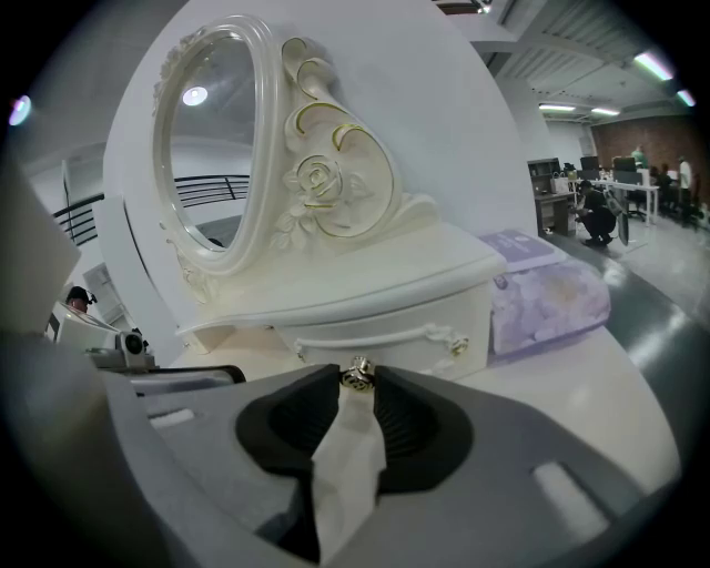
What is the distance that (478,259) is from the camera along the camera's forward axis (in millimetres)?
77

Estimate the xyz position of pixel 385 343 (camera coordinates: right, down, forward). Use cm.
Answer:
(2.0, 4.1, 11.0)

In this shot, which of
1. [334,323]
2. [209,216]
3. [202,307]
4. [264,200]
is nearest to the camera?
[334,323]

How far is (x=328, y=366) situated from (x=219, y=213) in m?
4.965

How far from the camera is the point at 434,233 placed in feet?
0.511

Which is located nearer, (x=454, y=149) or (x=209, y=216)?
(x=454, y=149)

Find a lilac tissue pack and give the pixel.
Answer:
(549,294)

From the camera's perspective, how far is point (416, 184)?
0.188 meters

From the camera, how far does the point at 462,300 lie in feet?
0.291

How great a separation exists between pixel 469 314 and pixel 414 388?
60mm

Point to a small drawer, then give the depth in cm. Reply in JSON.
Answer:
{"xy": [388, 323], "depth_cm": 10.6}

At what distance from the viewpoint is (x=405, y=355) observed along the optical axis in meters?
0.110

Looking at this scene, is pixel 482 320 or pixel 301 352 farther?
pixel 301 352

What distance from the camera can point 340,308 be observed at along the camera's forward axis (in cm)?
9.6

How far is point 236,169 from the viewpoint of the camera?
3347mm

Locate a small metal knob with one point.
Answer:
(358,373)

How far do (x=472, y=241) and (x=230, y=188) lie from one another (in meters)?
5.517

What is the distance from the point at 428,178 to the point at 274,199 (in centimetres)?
21.2

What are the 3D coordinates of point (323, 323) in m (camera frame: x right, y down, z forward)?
(-0.024, 0.029, 0.118)

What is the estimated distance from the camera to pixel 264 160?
0.589 feet
